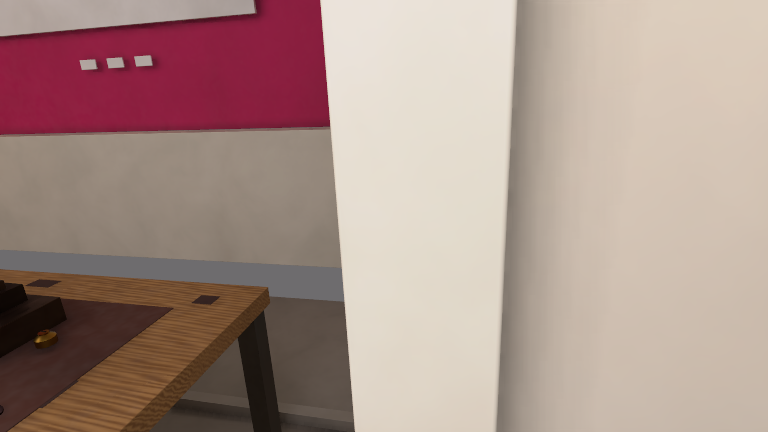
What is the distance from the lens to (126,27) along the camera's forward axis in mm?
1719

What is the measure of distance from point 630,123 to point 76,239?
242.1 centimetres

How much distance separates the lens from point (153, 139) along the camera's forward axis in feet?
5.664

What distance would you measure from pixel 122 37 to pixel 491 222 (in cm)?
210.2

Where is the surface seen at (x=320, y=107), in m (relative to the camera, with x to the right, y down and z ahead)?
(-0.254, -0.433, 1.645)

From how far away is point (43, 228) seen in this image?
2009 millimetres

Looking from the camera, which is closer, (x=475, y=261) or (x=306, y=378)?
(x=475, y=261)

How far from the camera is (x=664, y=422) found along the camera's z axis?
0.589 feet

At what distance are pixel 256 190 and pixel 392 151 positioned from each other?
164.6cm

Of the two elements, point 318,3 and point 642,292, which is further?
point 318,3

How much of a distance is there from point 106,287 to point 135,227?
34.0cm

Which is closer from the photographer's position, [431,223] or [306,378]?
[431,223]

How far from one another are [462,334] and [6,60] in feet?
8.501

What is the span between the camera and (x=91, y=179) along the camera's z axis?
6.094 feet

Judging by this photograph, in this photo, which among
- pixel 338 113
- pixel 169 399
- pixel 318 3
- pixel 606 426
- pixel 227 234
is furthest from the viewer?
pixel 227 234

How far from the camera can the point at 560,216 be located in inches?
6.40

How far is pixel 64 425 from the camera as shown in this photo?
3.121 ft

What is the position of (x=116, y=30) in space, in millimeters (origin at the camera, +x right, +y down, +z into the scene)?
(-1125, -780, 1732)

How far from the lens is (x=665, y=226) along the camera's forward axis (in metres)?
0.155

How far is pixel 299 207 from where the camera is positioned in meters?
1.677

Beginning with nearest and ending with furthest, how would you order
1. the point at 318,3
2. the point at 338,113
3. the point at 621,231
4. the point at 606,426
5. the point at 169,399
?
the point at 338,113 → the point at 621,231 → the point at 606,426 → the point at 169,399 → the point at 318,3

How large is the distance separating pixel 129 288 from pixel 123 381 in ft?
2.085

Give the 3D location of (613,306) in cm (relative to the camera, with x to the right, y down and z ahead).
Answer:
(9.4, 3.7, 16.9)
